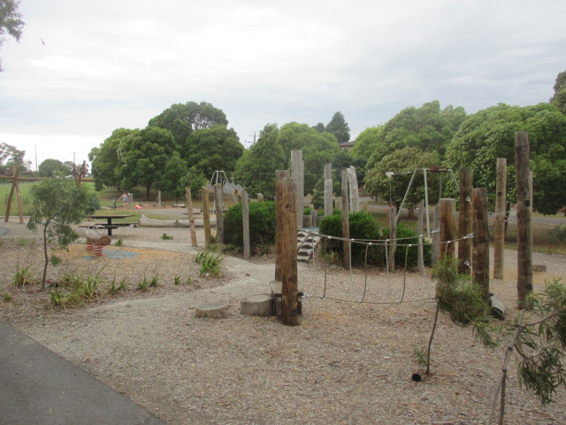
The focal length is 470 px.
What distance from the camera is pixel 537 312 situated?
10.2 feet

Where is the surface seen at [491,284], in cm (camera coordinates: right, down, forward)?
(431, 149, 966)

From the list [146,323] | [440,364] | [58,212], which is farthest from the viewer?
[58,212]

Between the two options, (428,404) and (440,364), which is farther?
(440,364)

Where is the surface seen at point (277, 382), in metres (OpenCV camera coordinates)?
(-0.05, 1.52, 4.19)

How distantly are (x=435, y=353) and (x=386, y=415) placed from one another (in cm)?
171

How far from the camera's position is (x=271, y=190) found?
2847 centimetres

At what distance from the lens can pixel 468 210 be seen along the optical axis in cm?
743

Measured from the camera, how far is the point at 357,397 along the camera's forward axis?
3.92m

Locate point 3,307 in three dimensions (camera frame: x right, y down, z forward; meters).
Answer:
(-3.83, 1.30, 6.39)

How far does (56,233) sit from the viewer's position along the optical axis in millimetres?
7574

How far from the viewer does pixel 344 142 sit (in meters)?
68.8

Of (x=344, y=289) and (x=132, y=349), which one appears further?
(x=344, y=289)

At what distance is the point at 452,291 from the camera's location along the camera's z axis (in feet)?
14.1

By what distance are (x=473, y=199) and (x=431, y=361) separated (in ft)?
9.07

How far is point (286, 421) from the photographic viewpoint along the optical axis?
3498 millimetres

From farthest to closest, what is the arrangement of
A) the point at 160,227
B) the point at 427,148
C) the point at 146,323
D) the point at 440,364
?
the point at 427,148
the point at 160,227
the point at 146,323
the point at 440,364

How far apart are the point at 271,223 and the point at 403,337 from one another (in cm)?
735

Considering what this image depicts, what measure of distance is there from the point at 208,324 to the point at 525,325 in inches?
153

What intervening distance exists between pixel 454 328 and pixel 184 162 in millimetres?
32772

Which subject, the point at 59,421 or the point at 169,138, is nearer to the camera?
the point at 59,421

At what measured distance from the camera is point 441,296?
434 centimetres

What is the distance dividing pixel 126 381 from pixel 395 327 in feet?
11.4
